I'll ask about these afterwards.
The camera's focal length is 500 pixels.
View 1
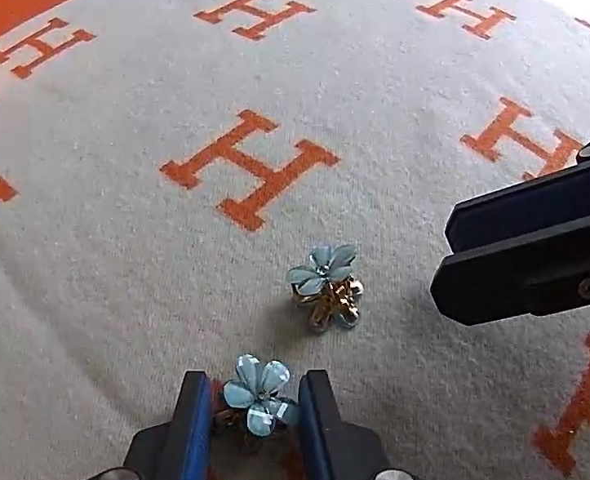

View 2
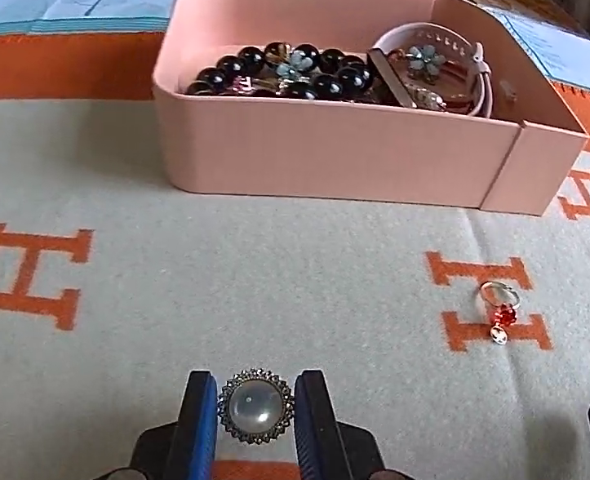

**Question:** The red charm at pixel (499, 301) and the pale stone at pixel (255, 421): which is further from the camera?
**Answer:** Of the red charm at pixel (499, 301) and the pale stone at pixel (255, 421), the one farther from the camera is the red charm.

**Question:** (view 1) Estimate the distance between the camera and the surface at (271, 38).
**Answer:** Seen from the camera, the surface at (271, 38) lies at a depth of 22.7 cm.

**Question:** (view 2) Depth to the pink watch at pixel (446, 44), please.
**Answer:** The camera sees the pink watch at pixel (446, 44) at a depth of 24.4 cm.

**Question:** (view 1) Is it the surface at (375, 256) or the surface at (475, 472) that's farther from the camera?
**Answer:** Ranking the surface at (375, 256) and the surface at (475, 472) by depth, the farther comes out as the surface at (375, 256).

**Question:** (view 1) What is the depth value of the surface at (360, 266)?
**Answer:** The camera is separated from the surface at (360, 266) by 15.3 cm.

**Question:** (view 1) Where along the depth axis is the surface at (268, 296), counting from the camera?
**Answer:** The surface at (268, 296) is at a depth of 14.6 cm.

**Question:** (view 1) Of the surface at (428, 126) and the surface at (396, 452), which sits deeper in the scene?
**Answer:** Measured from the camera, the farther of the surface at (428, 126) and the surface at (396, 452) is the surface at (428, 126).

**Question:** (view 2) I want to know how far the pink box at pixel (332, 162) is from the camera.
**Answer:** From where the picture was taken, the pink box at pixel (332, 162) is about 19.1 cm away.

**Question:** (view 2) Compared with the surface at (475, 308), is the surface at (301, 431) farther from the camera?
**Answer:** no

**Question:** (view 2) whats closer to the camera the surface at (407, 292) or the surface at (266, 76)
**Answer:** Checking the surface at (407, 292) against the surface at (266, 76), the one with less depth is the surface at (407, 292).

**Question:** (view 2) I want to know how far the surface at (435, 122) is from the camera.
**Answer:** The estimated depth of the surface at (435, 122) from the camera is 17.8 cm.

